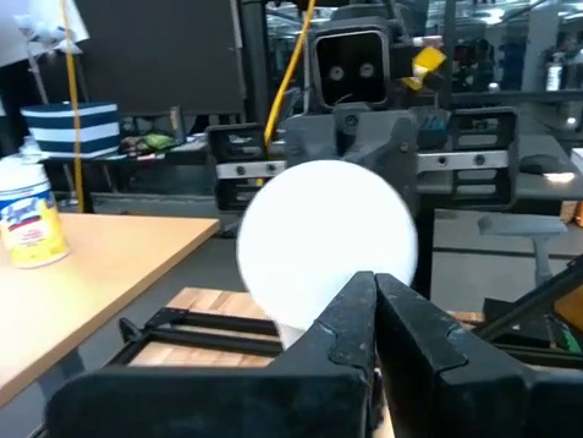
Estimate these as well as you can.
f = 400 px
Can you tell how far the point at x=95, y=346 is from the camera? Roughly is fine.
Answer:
roughly 0.7 meters
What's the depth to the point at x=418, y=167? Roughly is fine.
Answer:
roughly 0.2 meters
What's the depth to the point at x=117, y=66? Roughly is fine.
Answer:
roughly 3.4 meters
